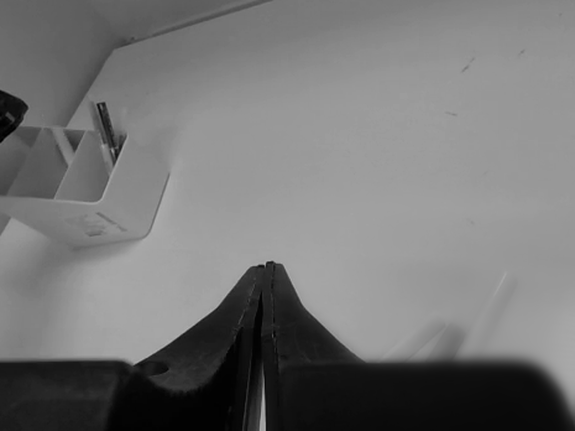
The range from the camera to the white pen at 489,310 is 30.4 cm.
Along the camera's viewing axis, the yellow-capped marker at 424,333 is 31.5 cm out.
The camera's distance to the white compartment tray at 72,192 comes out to 50.3 cm.
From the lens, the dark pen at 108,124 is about 50.4 cm away.
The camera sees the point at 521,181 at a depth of 34.1 cm.
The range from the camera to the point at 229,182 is 50.4 cm.
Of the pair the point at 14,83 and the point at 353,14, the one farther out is the point at 14,83.
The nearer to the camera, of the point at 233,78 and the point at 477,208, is the point at 477,208.
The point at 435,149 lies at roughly 39.4 cm from the camera.
